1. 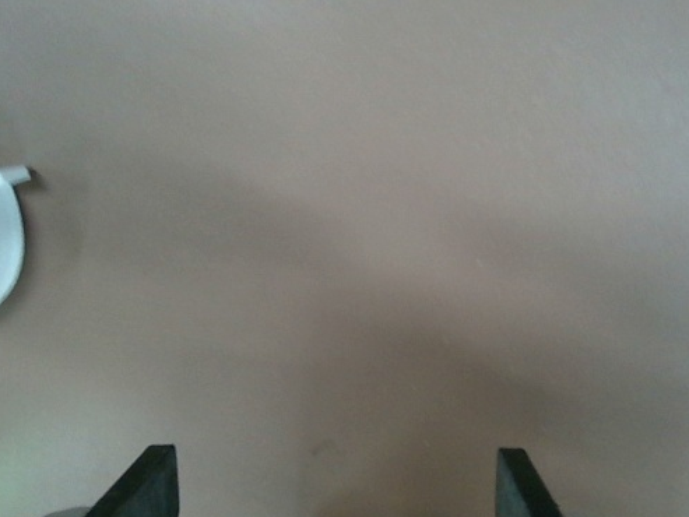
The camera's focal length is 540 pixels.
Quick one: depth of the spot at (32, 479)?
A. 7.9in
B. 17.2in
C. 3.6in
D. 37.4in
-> B.
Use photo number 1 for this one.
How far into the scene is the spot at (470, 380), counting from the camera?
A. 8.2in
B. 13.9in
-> B.
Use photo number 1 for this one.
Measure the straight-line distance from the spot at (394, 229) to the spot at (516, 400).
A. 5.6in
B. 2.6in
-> A.
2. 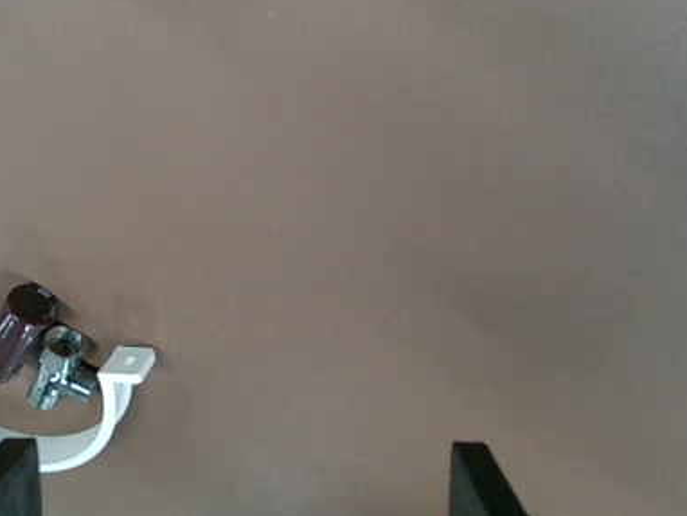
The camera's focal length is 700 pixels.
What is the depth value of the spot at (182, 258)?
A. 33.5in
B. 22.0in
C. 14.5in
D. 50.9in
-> C.
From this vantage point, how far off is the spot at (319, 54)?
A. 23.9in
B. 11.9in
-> B.
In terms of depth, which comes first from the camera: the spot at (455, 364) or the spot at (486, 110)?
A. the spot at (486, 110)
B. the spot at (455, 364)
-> A.
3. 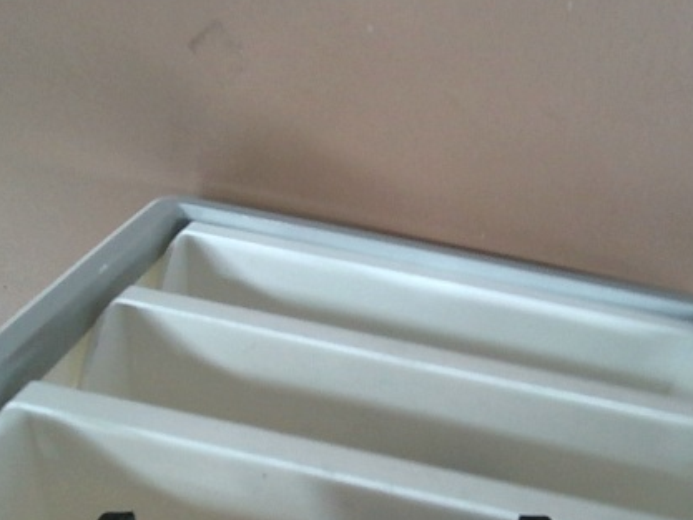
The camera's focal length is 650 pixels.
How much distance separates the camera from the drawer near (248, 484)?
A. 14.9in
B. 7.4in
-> B.
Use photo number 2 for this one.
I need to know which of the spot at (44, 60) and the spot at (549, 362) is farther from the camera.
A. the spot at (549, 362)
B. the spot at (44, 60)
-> A.
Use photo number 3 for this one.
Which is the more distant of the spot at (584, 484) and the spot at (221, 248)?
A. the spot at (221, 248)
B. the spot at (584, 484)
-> A.
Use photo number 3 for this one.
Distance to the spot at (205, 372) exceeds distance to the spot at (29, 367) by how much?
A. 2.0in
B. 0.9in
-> A.
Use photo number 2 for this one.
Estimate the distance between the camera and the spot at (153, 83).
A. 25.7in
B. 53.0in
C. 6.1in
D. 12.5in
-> D.
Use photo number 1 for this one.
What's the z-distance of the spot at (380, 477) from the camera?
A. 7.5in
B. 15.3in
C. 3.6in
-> B.
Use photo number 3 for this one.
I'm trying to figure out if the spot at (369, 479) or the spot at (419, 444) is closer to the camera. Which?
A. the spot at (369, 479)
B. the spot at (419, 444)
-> A.
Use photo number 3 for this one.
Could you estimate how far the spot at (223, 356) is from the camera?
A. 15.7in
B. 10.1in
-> B.
